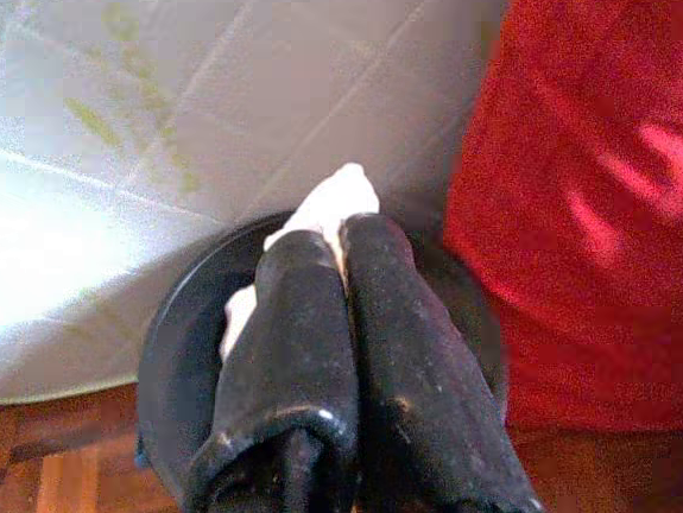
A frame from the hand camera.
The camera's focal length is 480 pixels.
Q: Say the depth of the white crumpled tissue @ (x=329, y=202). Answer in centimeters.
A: Approximately 10.9 centimetres.
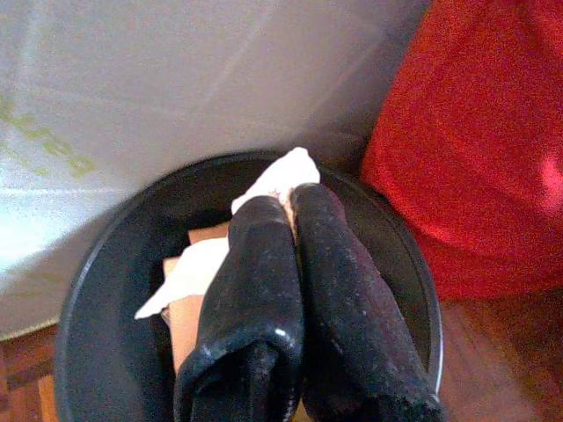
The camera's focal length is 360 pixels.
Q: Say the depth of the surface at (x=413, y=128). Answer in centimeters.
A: Approximately 23.9 centimetres.
